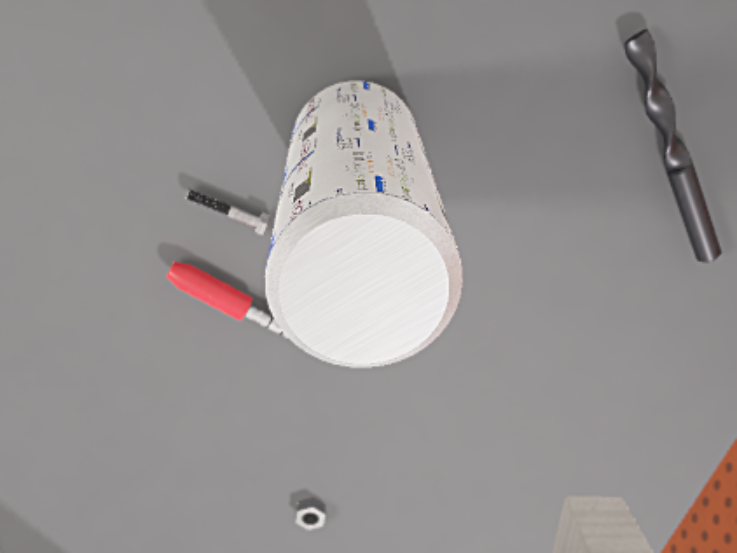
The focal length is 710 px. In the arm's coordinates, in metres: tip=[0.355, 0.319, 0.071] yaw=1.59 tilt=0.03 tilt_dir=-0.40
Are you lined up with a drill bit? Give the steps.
Drill bit: at (675, 150)
Where the gripper would land: (295, 314)
Offset right in the image ≈ 0.150 m
Offset up in the image ≈ 0.005 m
Image right, in the arm's axes = (cos(yaw), sin(yaw)) = (cos(1.59), sin(1.59)) = (-0.019, 1.000)
Image up, in the arm's axes = (-sin(yaw), cos(yaw)) = (-1.000, -0.019)
Move = offset right × image right + offset up × image up = 0.150 × (-0.019, 1.000) + 0.005 × (-1.000, -0.019) = (-0.008, 0.150) m
Target = tip + move = (0.355, 0.319) + (-0.008, 0.150) = (0.347, 0.469) m
Distance to move = √((-0.008)² + 0.150²) = 0.150 m
Lined up (within 0.02 m)? 0.150 ≥ 0.02, so no
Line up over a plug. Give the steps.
Plug: at (219, 295)
Where the gripper would land: (295, 314)
Offset right in the image ≈ -0.043 m
Offset up in the image ≈ -0.061 m, after correcting for the viewing angle (in raw pixels, the point is above the landing spot)
Image right, in the arm's axes = (cos(yaw), sin(yaw)) = (cos(1.59), sin(1.59)) = (-0.019, 1.000)
Image up, in the arm's axes = (-sin(yaw), cos(yaw)) = (-1.000, -0.019)
Move = offset right × image right + offset up × image up = -0.043 × (-0.019, 1.000) + (-0.061) × (-1.000, -0.019) = (0.062, -0.042) m
Target = tip + move = (0.355, 0.319) + (0.062, -0.042) = (0.417, 0.277) m
Distance to move = √(0.062² + (-0.042)²) = 0.075 m
Already lined up (within 0.02 m)? 0.075 ≥ 0.02, so no
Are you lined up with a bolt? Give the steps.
Bolt: at (233, 211)
Where the gripper would land: (295, 314)
Offset right in the image ≈ -0.034 m
Offset up in the image ≈ -0.021 m, after correcting for the viewing angle (in raw pixels, the point is above the landing spot)
Image right, in the arm's axes = (cos(yaw), sin(yaw)) = (cos(1.59), sin(1.59)) = (-0.019, 1.000)
Image up, in the arm's axes = (-sin(yaw), cos(yaw)) = (-1.000, -0.019)
Move = offset right × image right + offset up × image up = -0.034 × (-0.019, 1.000) + (-0.021) × (-1.000, -0.019) = (0.022, -0.034) m
Target = tip + move = (0.355, 0.319) + (0.022, -0.034) = (0.377, 0.285) m
Distance to move = √(0.022² + (-0.034)²) = 0.040 m
Lined up (within 0.02 m)? 0.040 ≥ 0.02, so no
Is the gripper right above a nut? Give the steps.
Nut: at (309, 508)
Where the gripper would land: (295, 314)
Offset right in the image ≈ -0.003 m
Offset up in the image ≈ -0.202 m
Image right, in the arm's axes = (cos(yaw), sin(yaw)) = (cos(1.59), sin(1.59)) = (-0.019, 1.000)
Image up, in the arm's axes = (-sin(yaw), cos(yaw)) = (-1.000, -0.019)
Move = offset right × image right + offset up × image up = -0.003 × (-0.019, 1.000) + (-0.202) × (-1.000, -0.019) = (0.202, 0.001) m
Target = tip + move = (0.355, 0.319) + (0.202, 0.001) = (0.557, 0.320) m
Distance to move = √(0.202² + 0.001²) = 0.202 m
Lined up (within 0.02 m)? 0.202 ≥ 0.02, so no
